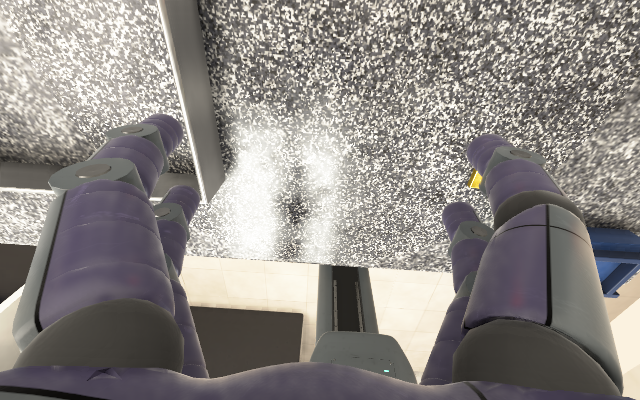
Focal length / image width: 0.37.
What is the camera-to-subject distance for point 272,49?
0.987ft

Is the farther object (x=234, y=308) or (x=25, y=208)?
(x=234, y=308)

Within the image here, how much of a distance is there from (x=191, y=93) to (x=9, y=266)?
62.13 inches

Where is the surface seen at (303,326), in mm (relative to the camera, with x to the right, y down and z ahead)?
(-146, 1119, 2252)

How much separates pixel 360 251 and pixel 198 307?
2.12 meters

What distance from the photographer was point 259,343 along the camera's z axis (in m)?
1.90

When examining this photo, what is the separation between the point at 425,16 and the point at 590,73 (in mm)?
215

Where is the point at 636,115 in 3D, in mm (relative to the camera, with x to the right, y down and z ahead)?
(408, -109, 328)

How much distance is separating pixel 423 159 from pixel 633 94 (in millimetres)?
254

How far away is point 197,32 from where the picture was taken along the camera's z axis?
28.4cm

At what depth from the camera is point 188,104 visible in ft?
0.91

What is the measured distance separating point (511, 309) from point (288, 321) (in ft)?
7.38

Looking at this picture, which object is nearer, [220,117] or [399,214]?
[220,117]

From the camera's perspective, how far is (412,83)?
316 millimetres

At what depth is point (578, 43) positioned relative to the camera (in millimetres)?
288

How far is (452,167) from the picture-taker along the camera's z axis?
0.38 metres

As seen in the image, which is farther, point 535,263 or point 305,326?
point 305,326

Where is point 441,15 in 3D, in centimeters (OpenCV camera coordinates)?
(13.3, -20.2, 27.8)

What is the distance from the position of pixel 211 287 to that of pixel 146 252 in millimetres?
2208

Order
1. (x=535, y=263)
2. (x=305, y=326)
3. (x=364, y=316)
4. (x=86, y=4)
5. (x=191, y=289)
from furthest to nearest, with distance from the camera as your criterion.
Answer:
1. (x=305, y=326)
2. (x=191, y=289)
3. (x=364, y=316)
4. (x=86, y=4)
5. (x=535, y=263)

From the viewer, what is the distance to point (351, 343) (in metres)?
0.69

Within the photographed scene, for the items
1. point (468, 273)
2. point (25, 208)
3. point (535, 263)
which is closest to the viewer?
point (535, 263)

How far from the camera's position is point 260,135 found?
1.177ft
